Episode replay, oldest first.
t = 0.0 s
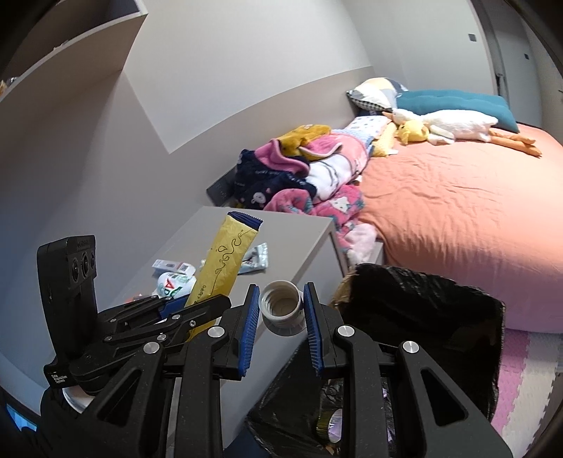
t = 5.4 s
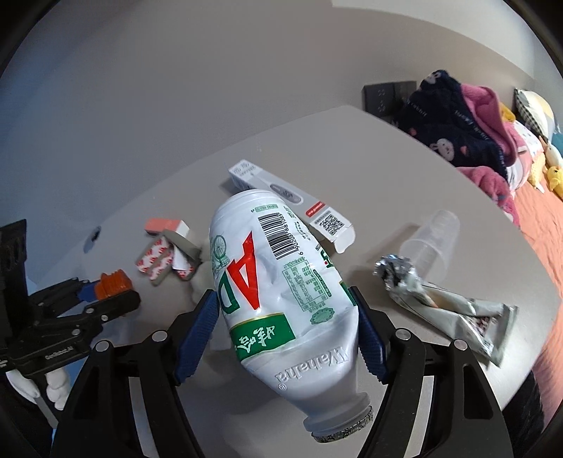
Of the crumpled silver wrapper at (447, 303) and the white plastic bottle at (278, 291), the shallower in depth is the white plastic bottle.
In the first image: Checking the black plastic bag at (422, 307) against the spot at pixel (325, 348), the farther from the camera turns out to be the black plastic bag at (422, 307).
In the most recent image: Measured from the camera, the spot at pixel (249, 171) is 240 mm away.
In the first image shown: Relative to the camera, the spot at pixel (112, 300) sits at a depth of 497 mm.
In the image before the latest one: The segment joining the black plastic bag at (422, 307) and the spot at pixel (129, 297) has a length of 704 mm.
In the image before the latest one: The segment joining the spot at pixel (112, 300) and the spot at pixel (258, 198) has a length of 581 mm.
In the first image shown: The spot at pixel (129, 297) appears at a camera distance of 476 mm.
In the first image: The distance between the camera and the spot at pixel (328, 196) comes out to 752 mm.
